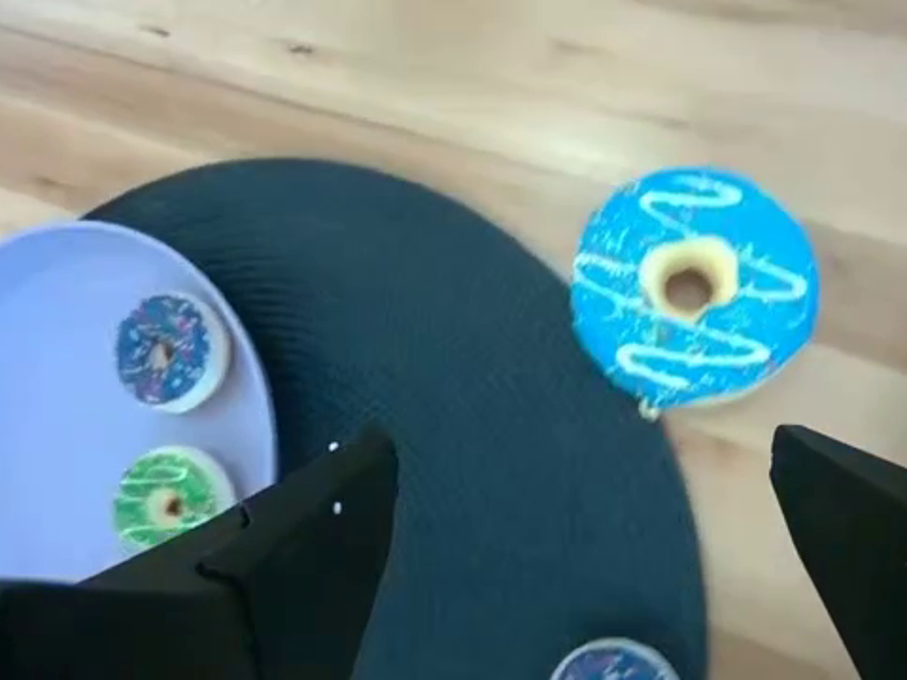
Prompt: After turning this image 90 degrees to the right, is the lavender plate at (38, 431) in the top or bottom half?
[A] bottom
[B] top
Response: [B]

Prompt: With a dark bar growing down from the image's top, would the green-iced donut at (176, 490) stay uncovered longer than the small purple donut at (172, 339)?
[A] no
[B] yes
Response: [B]

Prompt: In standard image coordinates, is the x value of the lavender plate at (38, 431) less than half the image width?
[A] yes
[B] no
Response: [A]

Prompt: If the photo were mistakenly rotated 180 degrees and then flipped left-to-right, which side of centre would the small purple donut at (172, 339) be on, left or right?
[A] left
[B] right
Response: [A]

